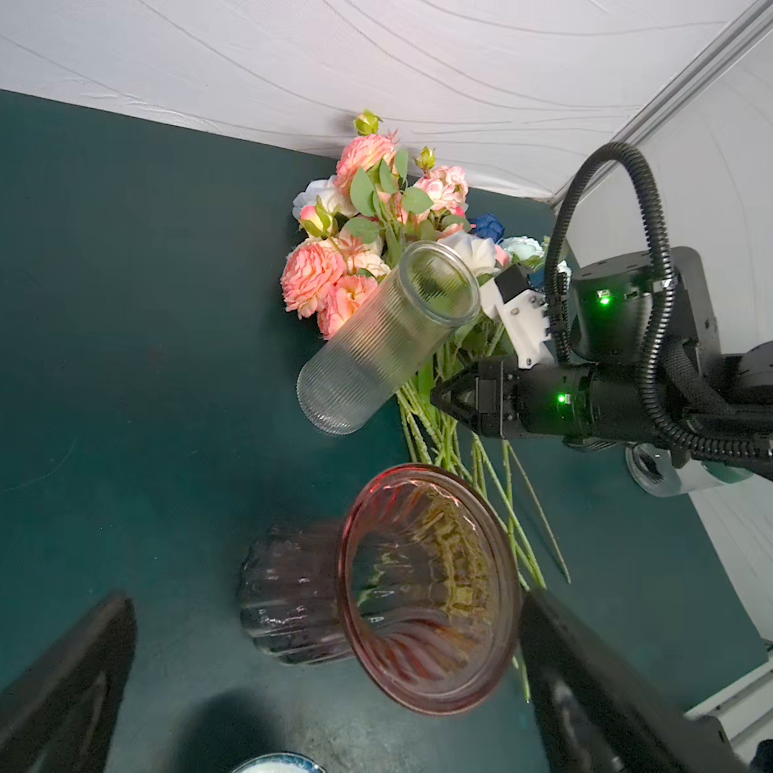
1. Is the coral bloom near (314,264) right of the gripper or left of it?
Left.
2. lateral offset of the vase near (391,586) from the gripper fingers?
Right by 1.3 inches.
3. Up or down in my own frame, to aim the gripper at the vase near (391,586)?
Down.
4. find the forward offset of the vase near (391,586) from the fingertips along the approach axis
About 3.7 inches.
